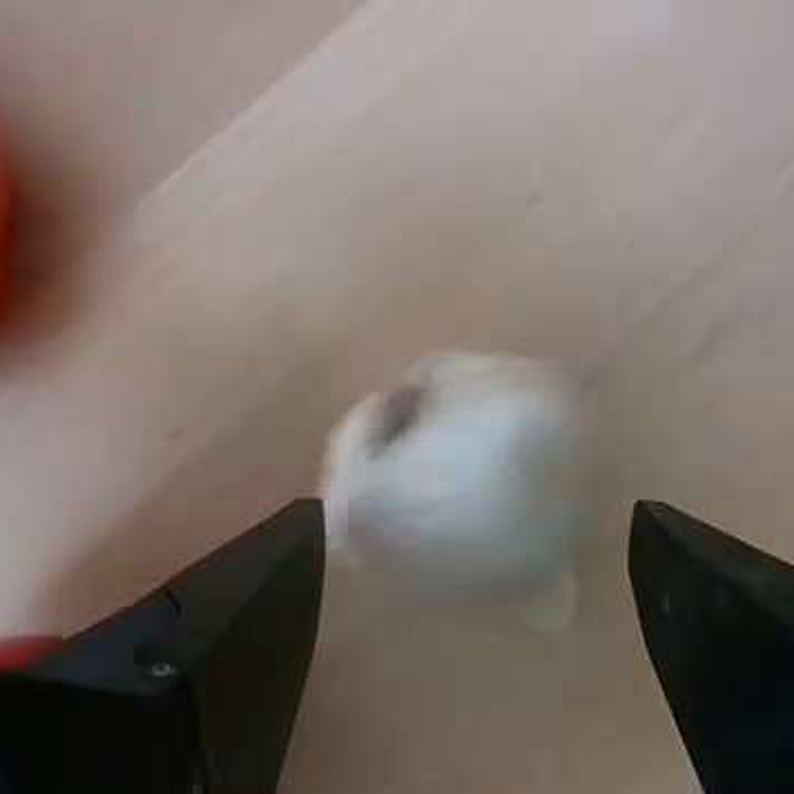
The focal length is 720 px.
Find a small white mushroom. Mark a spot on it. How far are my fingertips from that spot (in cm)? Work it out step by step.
Where the fingertips would meet: at (456, 534), depth ~ 11.0 cm
Small white mushroom: at (465, 482), depth ~ 14.3 cm
Forward = object depth - fingertip depth = 14.3 - 11.0 = 3.3 cm
Right of the fingertips ~ 0.5 cm
Down from the fingertips ~ -0.4 cm
Straight-line distance = sqrt(forward**2 + right**2 + down**2) = sqrt(3.3**2 + 0.5**2 + (-0.4)**2) = 3.4 cm
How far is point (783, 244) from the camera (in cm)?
14.0
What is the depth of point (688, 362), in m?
0.14
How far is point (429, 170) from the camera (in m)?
0.14
